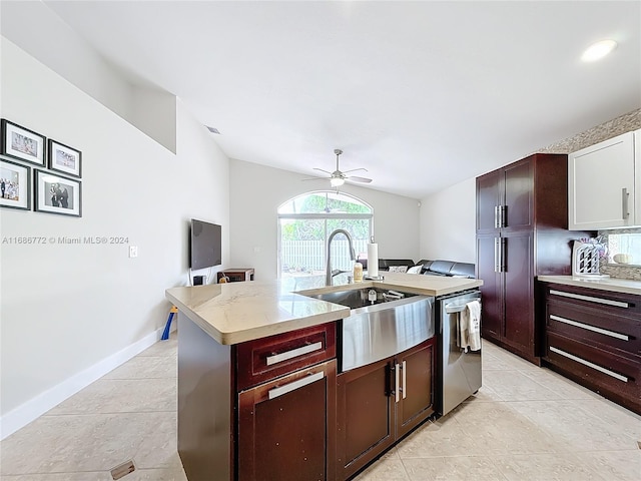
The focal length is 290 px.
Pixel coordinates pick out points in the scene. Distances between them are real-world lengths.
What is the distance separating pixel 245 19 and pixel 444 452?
308 cm

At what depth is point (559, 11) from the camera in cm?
156

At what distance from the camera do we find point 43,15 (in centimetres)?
257

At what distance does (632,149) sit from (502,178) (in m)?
1.01

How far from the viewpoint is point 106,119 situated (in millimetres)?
2658

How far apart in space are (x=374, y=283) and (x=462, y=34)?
1.70 metres

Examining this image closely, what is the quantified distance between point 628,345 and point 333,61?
3028 mm

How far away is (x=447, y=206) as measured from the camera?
5.53 m

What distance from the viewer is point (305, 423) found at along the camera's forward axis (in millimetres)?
1128

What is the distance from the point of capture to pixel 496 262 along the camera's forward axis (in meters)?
3.20

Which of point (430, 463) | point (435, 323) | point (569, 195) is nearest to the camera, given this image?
point (430, 463)

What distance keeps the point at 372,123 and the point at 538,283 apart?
2.35 meters

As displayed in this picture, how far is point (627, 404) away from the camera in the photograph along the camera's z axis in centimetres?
205

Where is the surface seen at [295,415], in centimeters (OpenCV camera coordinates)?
(-9, 67, 110)

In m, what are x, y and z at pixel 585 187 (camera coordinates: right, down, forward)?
(2.40, -0.48, 2.61)

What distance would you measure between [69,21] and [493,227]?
4.81 metres

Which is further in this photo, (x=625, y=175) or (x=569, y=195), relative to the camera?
(x=569, y=195)

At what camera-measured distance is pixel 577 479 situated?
1415mm

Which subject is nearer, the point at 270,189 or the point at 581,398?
the point at 581,398

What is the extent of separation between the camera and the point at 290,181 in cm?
652

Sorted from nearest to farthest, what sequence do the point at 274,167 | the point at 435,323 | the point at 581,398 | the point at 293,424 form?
the point at 293,424
the point at 435,323
the point at 581,398
the point at 274,167

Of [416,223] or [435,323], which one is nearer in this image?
[435,323]

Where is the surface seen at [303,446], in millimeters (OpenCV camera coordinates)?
(-65, 808, 1129)
